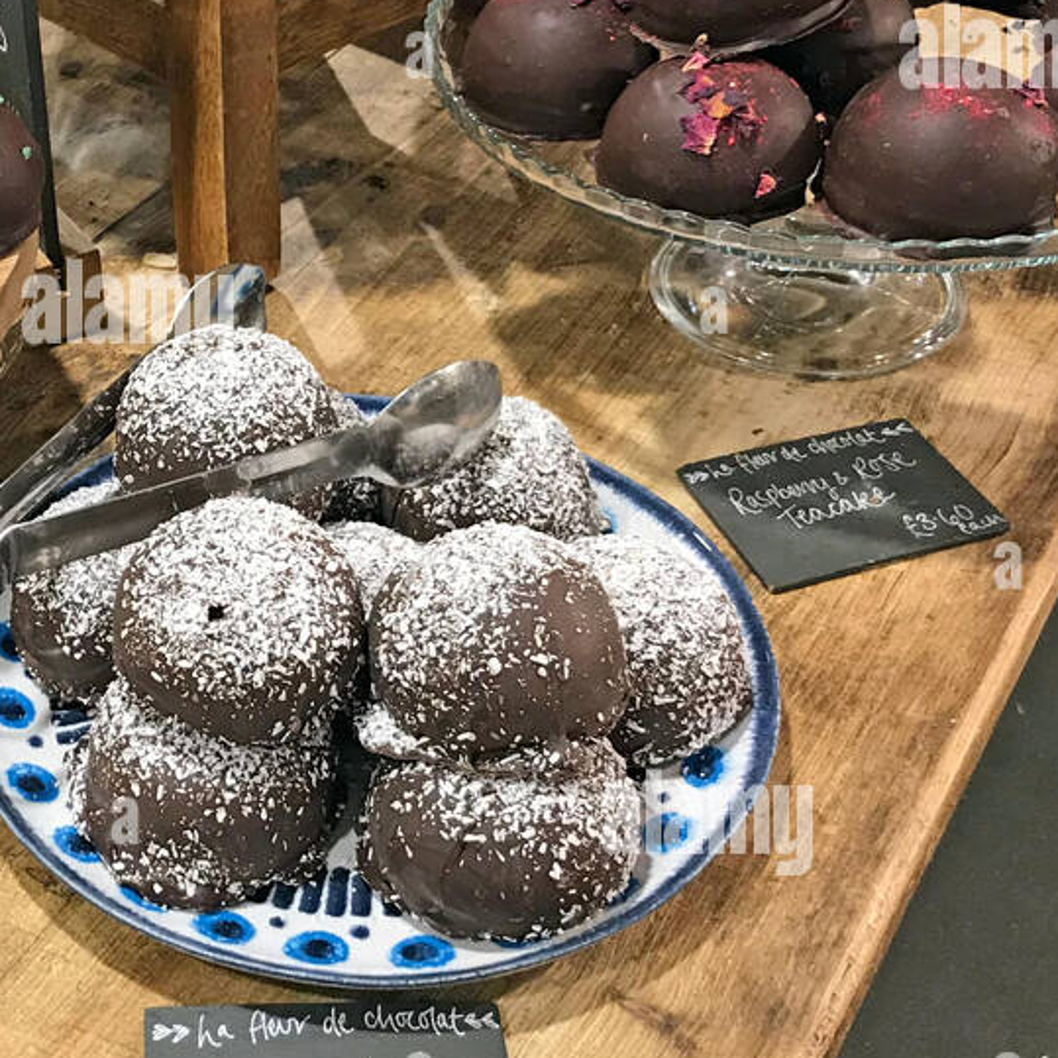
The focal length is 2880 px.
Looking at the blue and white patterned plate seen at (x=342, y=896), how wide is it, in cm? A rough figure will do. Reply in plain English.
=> For the blue and white patterned plate seen at (x=342, y=896), the width is 20cm.
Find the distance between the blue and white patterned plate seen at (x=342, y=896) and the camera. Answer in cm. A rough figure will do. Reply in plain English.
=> The z-distance from the camera to the blue and white patterned plate seen at (x=342, y=896) is 74cm.
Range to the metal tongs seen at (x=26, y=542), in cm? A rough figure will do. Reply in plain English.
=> The estimated depth of the metal tongs seen at (x=26, y=542) from the camera is 79cm.
